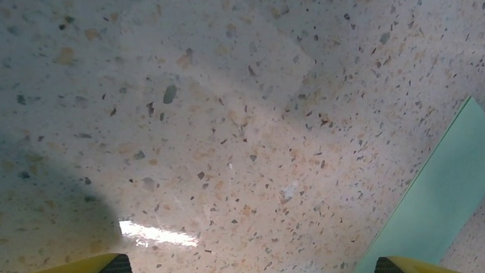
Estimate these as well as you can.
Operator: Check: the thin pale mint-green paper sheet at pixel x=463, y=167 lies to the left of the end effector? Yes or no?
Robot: no
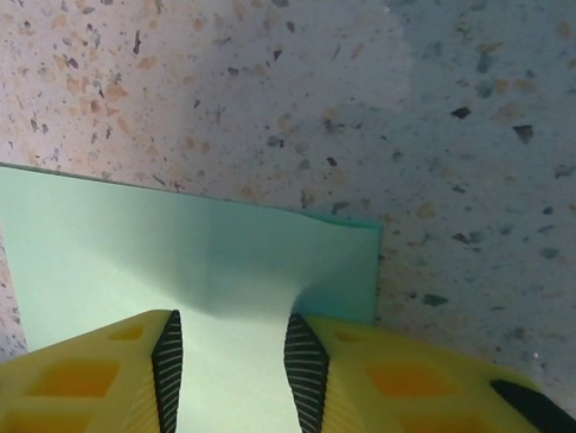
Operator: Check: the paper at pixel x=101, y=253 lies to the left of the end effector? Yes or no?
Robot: yes
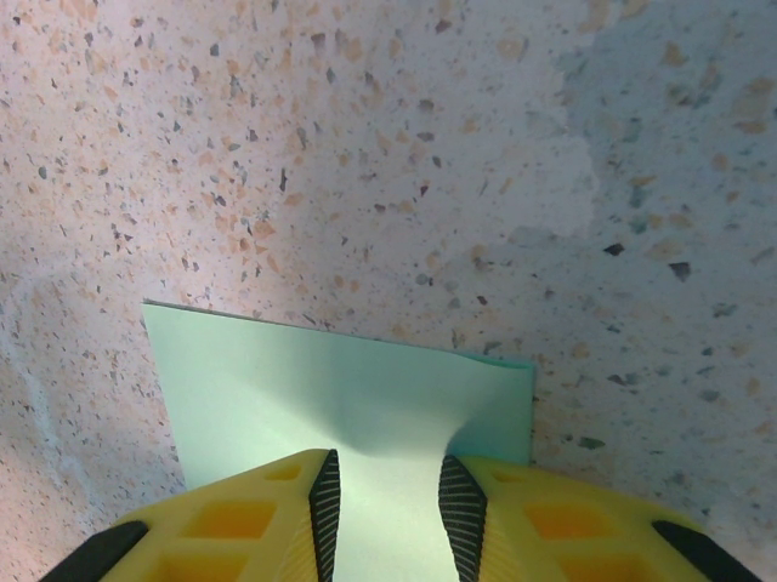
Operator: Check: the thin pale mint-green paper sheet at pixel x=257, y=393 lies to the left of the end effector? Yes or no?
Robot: yes
